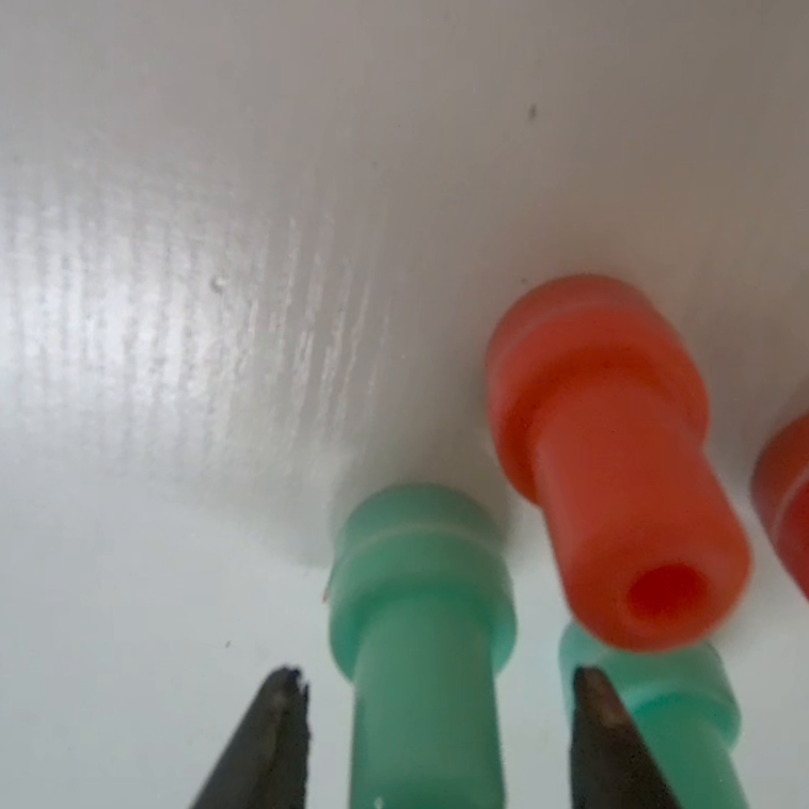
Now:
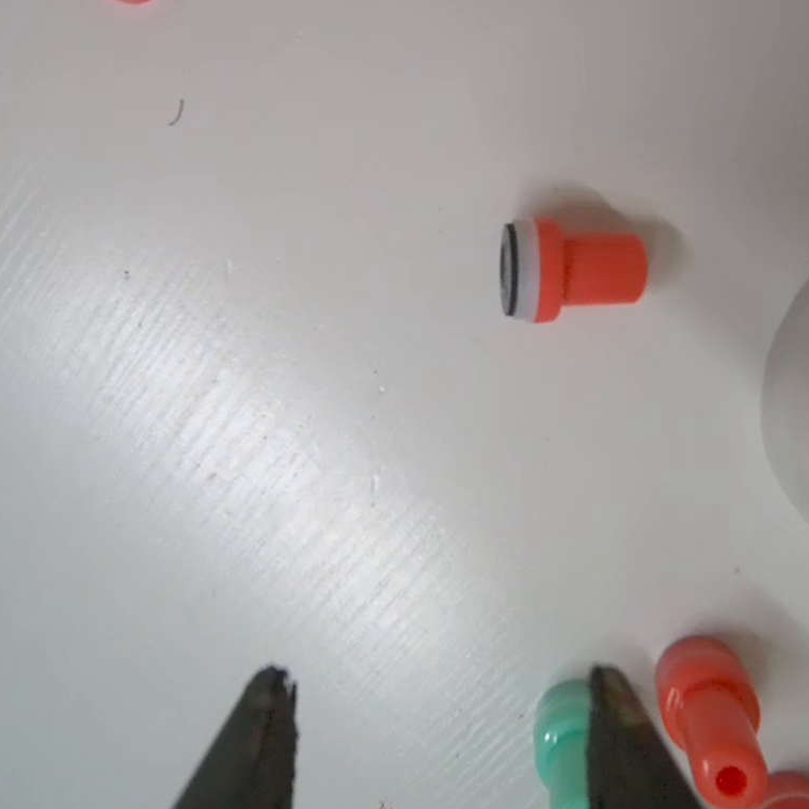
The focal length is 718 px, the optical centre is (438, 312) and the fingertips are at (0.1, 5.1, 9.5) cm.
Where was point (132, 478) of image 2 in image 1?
out of view
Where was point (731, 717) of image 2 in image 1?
[649, 428]
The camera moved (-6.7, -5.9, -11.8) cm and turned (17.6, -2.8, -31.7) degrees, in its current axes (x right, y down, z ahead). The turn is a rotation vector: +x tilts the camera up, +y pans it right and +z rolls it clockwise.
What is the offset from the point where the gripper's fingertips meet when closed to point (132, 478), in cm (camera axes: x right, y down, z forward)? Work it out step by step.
Same point in image 1: out of view, so can't triangulate
Depth ≈ 22.3 cm
Right of the camera ≈ -9.5 cm
Down from the camera ≈ 4.8 cm
Offset = (right, down, depth) - fingertips = (-9.5, 4.8, 22.3) - (0.1, 5.1, 9.5) = (-9.6, -0.3, 12.8) cm
Would the fingertips close on that exact spot? no
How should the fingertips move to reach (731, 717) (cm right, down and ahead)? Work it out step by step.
Same point in image 1: (649, 428)
Lens distortion: small
Corrected for the turn = (649, 428) rotated by (-17.6, 2.8, 31.7) degrees = (544, 790)
Parallax in x = 544 - 731 = -187 px
Pixels from centre = 544 - 438 = 106 px
Depth = (focal length · move right - pixels from centre · move ahead) / parallax = (718 · (-6.7) - 106 · (-11.8)) / (-187) = (-4810.6 - (-1250.8)) / (-187) = -3559.8 / (-187) = 19.0 cm
Right of the camera ≈ 7.8 cm
Down from the camera ≈ 10.0 cm
Offset = (right, down, depth) - fingertips = (7.8, 10.0, 19.0) - (0.1, 5.1, 9.5) = (7.7, 4.9, 9.5) cm
Would the fingertips close on that exact spot? no
